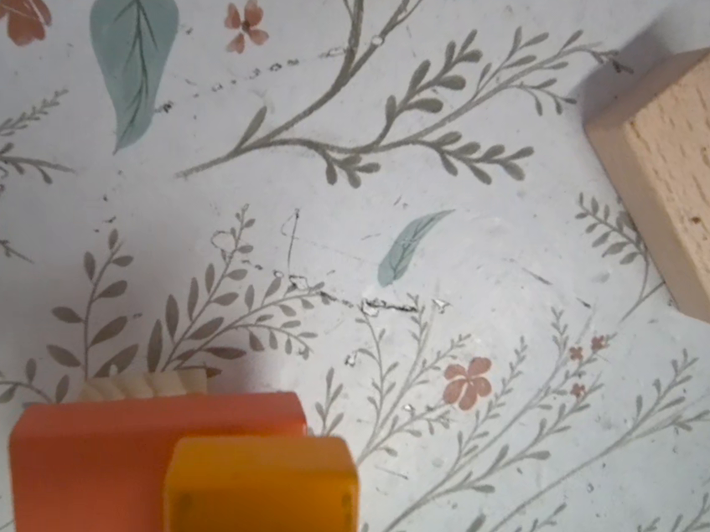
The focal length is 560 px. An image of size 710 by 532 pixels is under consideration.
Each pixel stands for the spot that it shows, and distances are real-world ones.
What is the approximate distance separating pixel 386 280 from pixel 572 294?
52 millimetres

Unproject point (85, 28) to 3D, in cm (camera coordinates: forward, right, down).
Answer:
(12.0, -6.1, -5.0)

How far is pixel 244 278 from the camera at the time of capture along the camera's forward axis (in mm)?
138

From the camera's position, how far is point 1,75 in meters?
0.12

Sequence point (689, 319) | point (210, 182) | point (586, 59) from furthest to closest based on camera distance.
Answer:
point (689, 319), point (586, 59), point (210, 182)

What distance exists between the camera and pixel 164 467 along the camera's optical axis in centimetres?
11.0

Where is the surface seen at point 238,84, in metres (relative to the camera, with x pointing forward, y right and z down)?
(0.131, -0.029, -0.040)

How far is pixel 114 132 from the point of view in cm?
12.5

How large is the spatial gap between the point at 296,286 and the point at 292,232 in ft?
0.04

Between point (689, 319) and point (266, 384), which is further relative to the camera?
point (689, 319)

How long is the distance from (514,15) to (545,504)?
0.12 metres

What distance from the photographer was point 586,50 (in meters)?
0.15

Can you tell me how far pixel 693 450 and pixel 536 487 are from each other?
4.9 cm

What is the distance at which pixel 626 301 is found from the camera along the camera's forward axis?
0.17 meters

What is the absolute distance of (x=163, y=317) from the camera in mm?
135

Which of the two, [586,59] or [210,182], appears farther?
[586,59]

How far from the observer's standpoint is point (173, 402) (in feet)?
0.39

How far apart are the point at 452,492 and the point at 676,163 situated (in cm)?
9.7

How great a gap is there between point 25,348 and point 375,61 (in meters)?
0.11

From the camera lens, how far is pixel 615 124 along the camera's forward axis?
0.478 ft

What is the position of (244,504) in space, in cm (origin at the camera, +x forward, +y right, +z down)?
(8.0, -1.7, 3.2)

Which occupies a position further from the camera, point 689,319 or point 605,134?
point 689,319

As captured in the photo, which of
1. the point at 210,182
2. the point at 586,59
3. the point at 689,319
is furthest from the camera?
the point at 689,319
